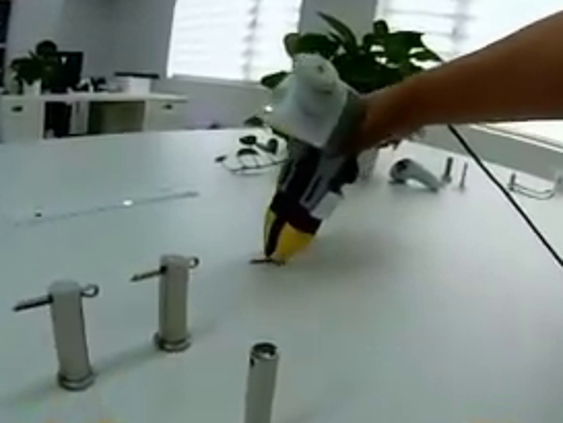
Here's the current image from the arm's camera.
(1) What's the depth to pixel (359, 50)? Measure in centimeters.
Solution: 91.7 centimeters
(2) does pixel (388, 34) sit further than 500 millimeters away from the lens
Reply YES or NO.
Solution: YES
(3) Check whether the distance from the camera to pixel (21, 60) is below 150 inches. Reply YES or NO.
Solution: YES
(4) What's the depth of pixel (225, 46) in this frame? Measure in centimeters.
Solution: 376.3 centimeters
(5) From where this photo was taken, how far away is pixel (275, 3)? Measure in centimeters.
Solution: 332.9 centimeters
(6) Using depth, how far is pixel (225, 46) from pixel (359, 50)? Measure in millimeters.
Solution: 3144 millimeters
